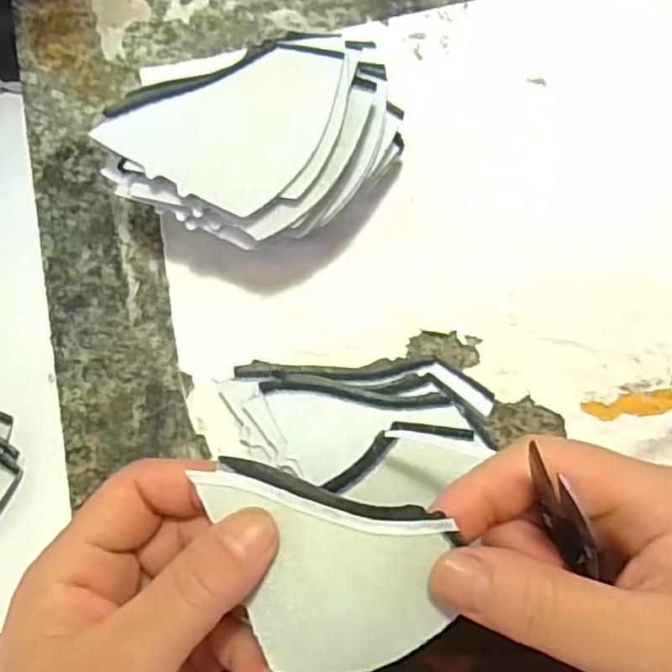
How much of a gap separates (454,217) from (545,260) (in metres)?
0.04

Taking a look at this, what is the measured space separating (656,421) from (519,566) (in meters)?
0.13

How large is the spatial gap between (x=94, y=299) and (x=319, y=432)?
0.12 m

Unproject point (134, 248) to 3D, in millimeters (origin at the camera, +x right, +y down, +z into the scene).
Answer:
(-89, -39, 289)

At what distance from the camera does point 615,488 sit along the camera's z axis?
18.6 cm

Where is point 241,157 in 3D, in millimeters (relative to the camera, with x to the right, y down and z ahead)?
(-35, -66, 244)

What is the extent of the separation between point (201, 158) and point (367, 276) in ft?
0.29

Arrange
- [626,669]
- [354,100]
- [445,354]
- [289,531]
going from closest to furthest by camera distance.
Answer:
[626,669] < [289,531] < [354,100] < [445,354]

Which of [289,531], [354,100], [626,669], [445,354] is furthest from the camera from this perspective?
[445,354]

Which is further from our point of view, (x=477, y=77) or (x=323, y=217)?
(x=477, y=77)

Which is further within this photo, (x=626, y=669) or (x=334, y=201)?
(x=334, y=201)

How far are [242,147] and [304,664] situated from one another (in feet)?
0.59

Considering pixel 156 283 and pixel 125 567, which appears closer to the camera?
pixel 125 567

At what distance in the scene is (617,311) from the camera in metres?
0.28

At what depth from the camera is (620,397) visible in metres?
0.28

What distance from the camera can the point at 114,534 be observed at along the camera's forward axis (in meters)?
0.20

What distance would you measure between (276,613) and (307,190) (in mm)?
148

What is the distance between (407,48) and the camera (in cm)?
30.1

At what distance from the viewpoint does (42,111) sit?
0.974 ft

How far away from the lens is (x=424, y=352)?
0.925 feet

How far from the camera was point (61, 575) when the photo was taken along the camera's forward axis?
19.5cm

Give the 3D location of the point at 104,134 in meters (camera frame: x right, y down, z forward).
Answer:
(-0.087, -0.076, 0.245)

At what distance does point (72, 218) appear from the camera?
29.0cm
